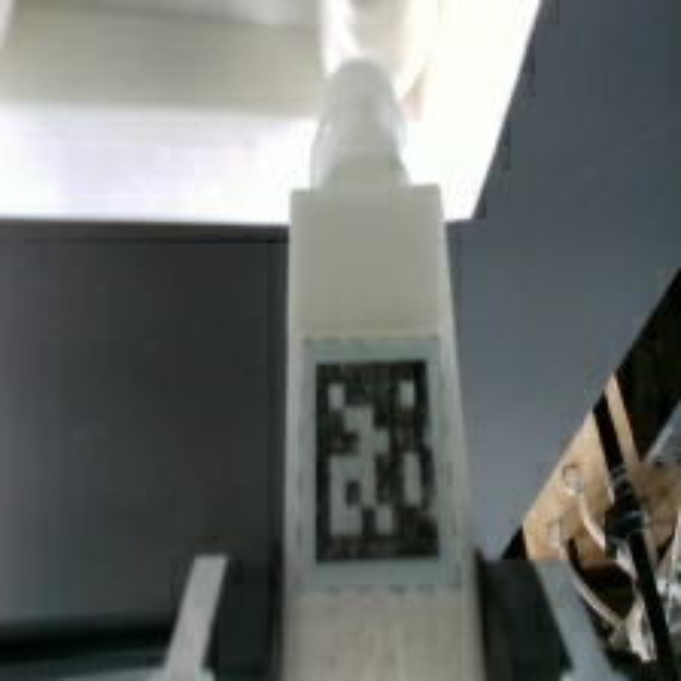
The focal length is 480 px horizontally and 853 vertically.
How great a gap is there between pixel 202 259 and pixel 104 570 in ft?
0.702

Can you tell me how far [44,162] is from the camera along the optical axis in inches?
5.75

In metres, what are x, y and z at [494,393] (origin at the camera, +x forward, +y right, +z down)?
(0.299, 0.093, 0.021)

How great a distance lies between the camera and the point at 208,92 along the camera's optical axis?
0.148m

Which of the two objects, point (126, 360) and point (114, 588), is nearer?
point (126, 360)

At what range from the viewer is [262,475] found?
0.315 m

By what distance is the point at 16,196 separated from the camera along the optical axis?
14.9 cm

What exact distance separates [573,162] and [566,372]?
0.355 ft

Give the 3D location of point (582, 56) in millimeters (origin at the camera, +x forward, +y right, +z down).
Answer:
(187, 92, -61)

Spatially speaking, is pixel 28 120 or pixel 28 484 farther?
pixel 28 484

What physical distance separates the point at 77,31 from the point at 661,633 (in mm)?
722

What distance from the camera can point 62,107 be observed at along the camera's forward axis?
140 millimetres

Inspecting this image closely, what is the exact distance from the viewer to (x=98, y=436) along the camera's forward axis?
0.271 metres

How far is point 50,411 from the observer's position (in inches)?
10.05

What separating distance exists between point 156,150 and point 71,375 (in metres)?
0.131

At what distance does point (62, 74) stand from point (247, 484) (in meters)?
0.206

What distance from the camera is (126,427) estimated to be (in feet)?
0.887

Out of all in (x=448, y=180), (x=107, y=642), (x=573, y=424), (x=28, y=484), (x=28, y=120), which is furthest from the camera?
(x=107, y=642)

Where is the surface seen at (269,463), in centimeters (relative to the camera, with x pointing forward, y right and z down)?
(30.9, -4.9, 4.7)

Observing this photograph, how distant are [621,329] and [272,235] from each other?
0.683 ft

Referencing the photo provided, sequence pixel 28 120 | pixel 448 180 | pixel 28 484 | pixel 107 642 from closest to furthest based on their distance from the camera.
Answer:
pixel 28 120, pixel 448 180, pixel 28 484, pixel 107 642

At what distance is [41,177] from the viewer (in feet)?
0.486

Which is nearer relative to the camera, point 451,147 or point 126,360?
point 451,147
